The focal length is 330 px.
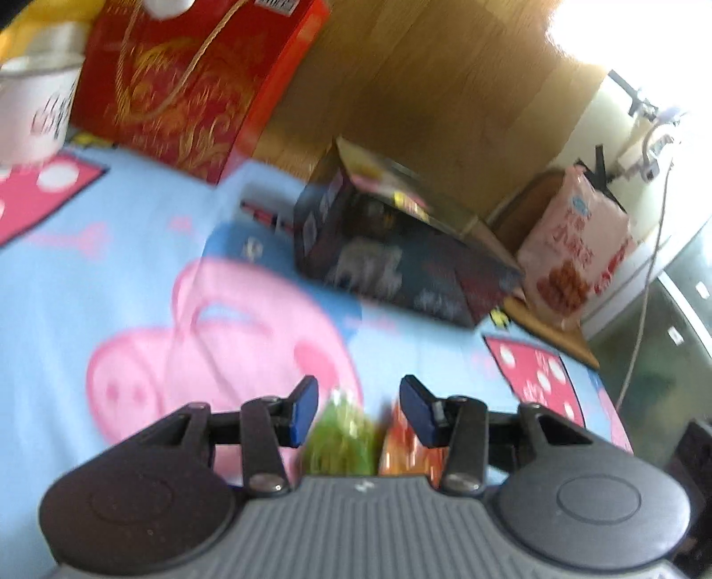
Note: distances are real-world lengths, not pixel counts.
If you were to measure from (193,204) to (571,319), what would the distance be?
587mm

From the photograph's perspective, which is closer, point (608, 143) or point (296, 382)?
point (296, 382)

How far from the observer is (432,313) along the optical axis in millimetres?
303

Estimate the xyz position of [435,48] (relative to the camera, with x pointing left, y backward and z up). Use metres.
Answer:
(-0.082, -0.290, 0.297)

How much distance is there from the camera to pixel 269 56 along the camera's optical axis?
0.649 ft

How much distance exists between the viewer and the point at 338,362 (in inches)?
8.26

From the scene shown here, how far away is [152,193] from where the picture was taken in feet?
0.697

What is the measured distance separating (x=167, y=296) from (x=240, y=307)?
0.047 m

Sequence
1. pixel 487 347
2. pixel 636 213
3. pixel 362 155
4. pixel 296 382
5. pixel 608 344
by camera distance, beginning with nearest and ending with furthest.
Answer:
pixel 296 382 < pixel 362 155 < pixel 487 347 < pixel 636 213 < pixel 608 344

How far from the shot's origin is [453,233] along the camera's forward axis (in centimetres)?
24.2

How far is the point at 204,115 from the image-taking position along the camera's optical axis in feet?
0.735

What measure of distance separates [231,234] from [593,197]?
1.666ft

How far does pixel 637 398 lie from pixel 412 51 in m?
0.759

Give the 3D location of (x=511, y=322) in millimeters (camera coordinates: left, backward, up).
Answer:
(-204, -426, -23)

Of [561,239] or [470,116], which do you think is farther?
[561,239]

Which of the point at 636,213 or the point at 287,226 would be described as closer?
the point at 287,226

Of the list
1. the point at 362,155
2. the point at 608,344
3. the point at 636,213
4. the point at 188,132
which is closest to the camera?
the point at 188,132

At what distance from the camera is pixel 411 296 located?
28.1cm

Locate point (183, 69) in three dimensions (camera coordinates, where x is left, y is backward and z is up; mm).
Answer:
(151, -192, 197)

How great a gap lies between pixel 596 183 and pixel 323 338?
0.532m

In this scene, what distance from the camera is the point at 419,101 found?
1.121ft

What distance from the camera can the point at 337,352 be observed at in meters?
0.216

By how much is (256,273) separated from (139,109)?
0.201m
